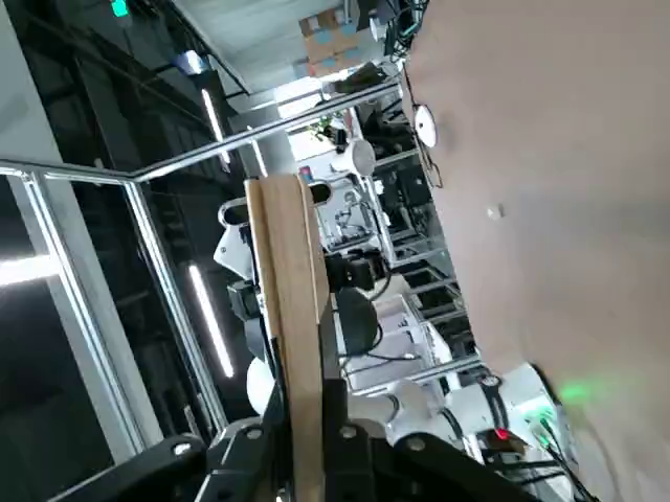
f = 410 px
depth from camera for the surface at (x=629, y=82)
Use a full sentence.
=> Seen from the camera, the surface at (x=629, y=82) lies at a depth of 44.0 cm.
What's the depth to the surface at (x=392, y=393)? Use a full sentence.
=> The distance from the camera to the surface at (x=392, y=393) is 106.8 cm.
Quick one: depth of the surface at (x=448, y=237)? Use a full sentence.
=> In camera coordinates, the surface at (x=448, y=237) has a depth of 157.3 cm.
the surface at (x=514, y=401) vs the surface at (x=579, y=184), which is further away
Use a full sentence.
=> As for the surface at (x=514, y=401) and the surface at (x=579, y=184), the farther away is the surface at (x=514, y=401).
